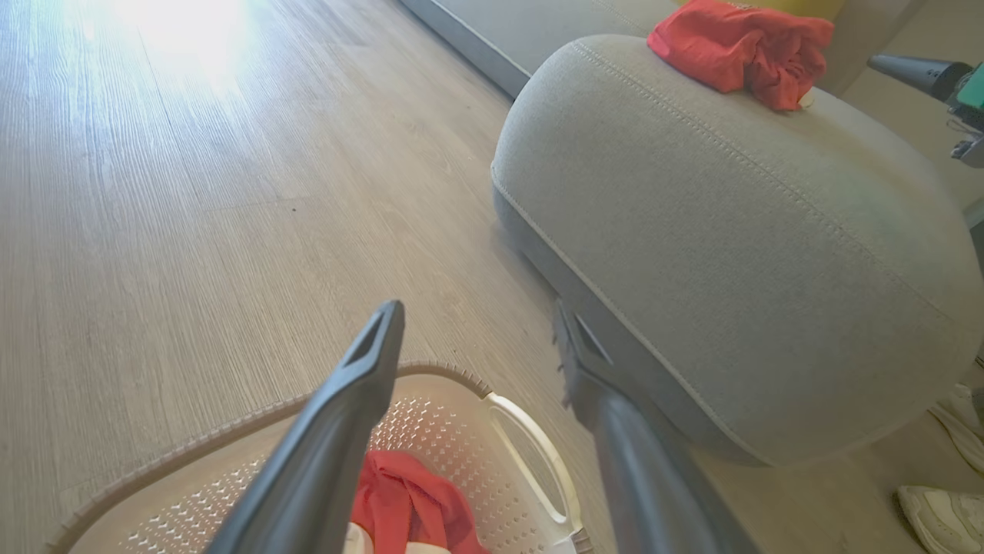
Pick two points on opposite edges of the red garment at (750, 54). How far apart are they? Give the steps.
Actual span ~ 19.0 cm
Edges: (650, 35), (825, 69)
Span in the image = sqrt((825 - 650)**2 + (69 - 35)**2) = 178 px
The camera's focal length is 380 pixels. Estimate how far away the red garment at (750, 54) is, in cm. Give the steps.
Depth = focal length * actual span / span in the image = 380 * 19.0 / 178 = 40.6 cm
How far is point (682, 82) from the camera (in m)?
0.411
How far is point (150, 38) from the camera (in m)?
0.773
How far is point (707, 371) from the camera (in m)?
0.412
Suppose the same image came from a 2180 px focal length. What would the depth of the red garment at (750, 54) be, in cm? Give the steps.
Depth = focal length * actual span / span in the image = 2180 * 19.0 / 178 = 232.7 cm
